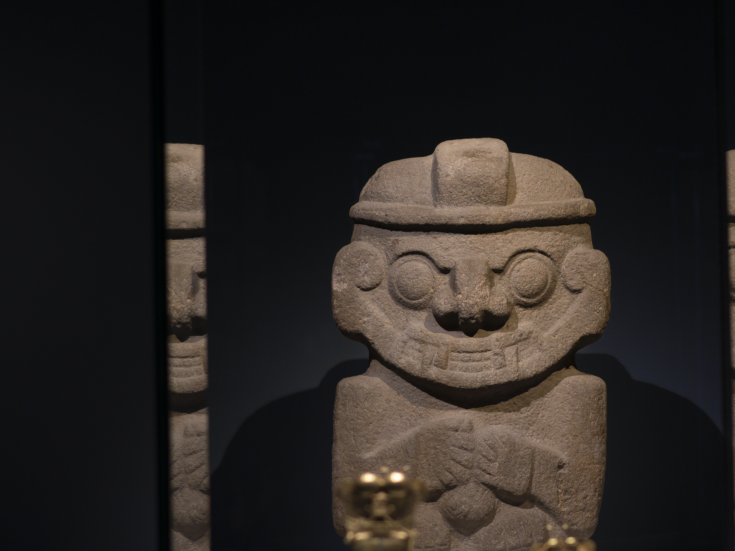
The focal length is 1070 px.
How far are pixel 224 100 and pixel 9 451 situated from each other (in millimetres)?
2406

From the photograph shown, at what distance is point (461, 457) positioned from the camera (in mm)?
3150

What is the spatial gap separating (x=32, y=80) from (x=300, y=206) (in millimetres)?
1930

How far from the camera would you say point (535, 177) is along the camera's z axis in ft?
10.5

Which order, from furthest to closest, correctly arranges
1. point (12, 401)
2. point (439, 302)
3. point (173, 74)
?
point (12, 401)
point (439, 302)
point (173, 74)

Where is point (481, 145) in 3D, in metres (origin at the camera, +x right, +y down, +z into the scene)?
(0.33, -0.38, 3.11)

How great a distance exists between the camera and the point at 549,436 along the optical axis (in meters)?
3.21

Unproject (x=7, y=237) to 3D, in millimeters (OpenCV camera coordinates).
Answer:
(-1352, -142, 4126)

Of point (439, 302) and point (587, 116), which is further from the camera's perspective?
point (439, 302)

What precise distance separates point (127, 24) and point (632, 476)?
2.55 meters

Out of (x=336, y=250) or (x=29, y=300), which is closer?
(x=336, y=250)

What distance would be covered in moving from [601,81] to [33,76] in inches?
94.7

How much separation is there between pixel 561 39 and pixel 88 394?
7.85ft

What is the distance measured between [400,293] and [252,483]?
3.52 ft

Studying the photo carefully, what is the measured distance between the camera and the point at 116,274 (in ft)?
13.6

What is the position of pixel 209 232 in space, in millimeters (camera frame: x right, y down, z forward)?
(-323, -88, 2226)

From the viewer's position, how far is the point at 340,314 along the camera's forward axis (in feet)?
10.7

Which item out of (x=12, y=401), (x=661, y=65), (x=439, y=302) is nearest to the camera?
(x=661, y=65)

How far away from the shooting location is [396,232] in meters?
3.28

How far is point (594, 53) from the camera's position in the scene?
257 cm

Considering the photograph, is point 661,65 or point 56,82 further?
point 56,82

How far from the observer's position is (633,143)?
102 inches

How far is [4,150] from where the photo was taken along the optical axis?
4.13m
